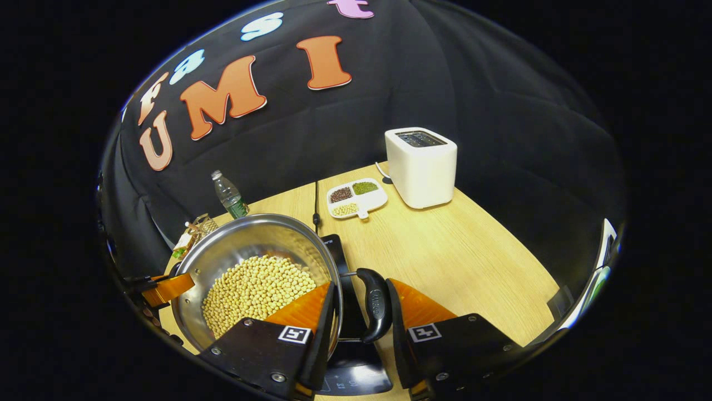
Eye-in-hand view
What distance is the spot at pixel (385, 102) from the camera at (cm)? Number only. 54.9
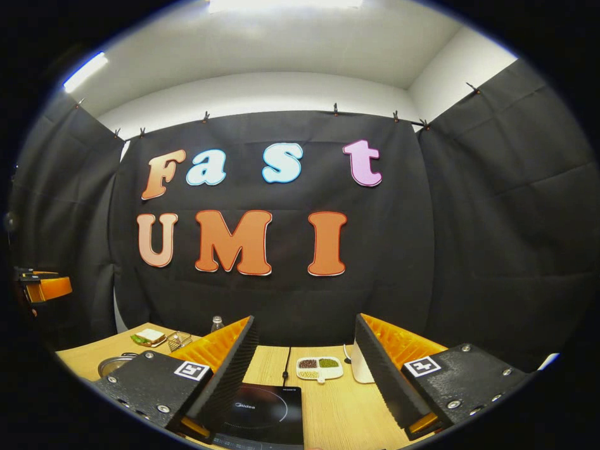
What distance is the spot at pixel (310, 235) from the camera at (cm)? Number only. 85.3
